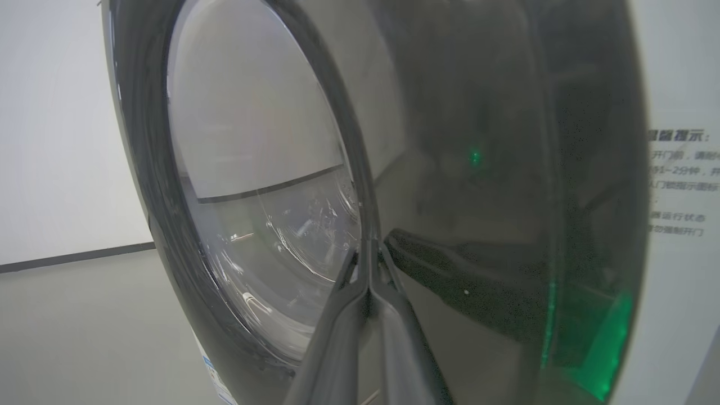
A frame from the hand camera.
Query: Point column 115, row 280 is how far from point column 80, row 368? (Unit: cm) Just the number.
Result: 53.4
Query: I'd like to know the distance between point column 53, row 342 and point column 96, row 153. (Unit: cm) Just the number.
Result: 88.5
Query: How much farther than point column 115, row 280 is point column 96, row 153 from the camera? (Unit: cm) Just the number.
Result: 18.4
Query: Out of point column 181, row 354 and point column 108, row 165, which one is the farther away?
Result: point column 108, row 165
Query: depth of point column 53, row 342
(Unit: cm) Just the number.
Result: 73.5
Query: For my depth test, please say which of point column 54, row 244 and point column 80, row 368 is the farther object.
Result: point column 54, row 244
